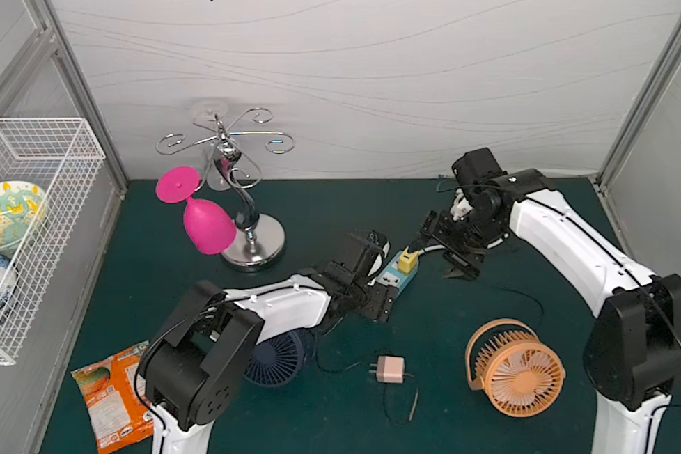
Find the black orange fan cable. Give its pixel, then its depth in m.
(523, 292), 1.035 m
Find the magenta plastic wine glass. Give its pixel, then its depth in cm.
(209, 228), 92.7 cm
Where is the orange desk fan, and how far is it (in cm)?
(520, 374), 82.3 cm
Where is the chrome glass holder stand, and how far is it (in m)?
(259, 239), 1.119 m
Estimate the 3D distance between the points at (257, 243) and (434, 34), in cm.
56.8
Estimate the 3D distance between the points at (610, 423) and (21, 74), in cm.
101.2
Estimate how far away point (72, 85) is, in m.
1.030
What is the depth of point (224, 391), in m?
0.535
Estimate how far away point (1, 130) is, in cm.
77.9
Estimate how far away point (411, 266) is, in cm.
101.4
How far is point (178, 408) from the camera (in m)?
0.522
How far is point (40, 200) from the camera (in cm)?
71.0
